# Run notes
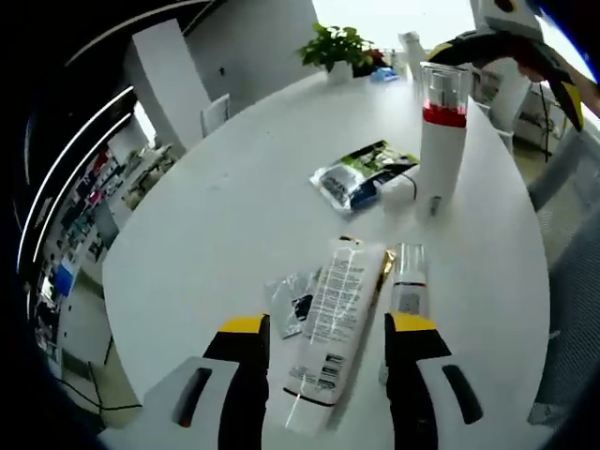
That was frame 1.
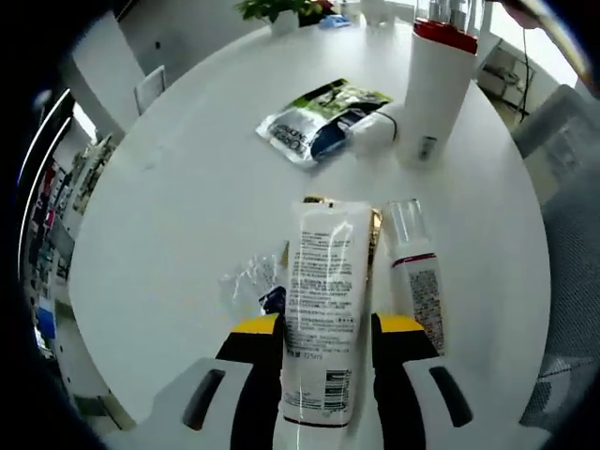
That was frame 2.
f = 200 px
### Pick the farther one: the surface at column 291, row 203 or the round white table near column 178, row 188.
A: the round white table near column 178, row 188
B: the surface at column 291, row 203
A

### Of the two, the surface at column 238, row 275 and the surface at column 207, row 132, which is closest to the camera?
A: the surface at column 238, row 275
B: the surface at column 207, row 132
A

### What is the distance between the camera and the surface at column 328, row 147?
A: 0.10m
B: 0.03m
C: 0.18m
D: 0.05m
C

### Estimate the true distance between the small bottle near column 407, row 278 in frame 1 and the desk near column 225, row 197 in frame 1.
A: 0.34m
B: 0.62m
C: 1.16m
A

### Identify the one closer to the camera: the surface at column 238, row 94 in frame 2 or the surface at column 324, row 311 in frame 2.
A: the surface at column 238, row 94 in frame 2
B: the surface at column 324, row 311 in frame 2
B

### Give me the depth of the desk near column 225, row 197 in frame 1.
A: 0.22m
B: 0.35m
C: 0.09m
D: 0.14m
B

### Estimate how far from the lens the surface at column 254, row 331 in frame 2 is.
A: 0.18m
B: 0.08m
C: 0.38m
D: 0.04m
B

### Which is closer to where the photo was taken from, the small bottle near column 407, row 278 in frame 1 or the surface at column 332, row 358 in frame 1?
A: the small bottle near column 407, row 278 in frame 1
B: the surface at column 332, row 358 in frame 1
B

